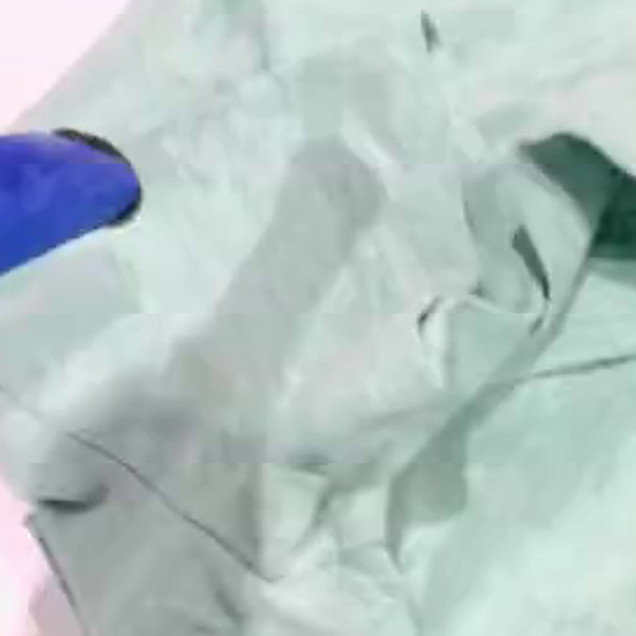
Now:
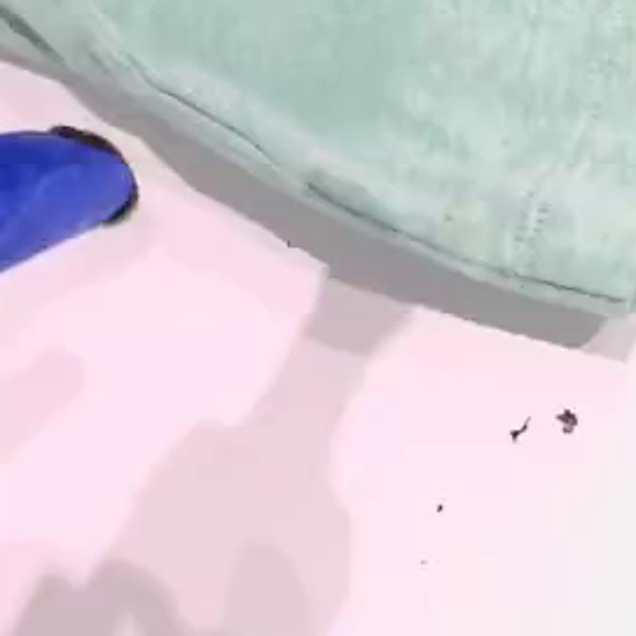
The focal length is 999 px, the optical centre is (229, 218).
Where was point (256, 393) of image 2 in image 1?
out of view
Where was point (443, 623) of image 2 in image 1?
out of view
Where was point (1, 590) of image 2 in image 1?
out of view
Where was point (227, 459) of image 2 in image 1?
out of view
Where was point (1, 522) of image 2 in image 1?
out of view
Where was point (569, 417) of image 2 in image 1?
out of view
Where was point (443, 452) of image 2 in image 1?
out of view
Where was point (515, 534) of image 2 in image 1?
out of view
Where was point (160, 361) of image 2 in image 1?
out of view
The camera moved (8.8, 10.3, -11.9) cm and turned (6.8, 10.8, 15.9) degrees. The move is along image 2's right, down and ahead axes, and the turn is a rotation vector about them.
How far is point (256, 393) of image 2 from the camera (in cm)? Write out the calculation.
Same point in image 1: out of view, so can't triangulate
Estimated depth ≈ 17.4 cm
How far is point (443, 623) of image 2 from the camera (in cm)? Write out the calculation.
Same point in image 1: out of view, so can't triangulate
Estimated depth ≈ 14.9 cm
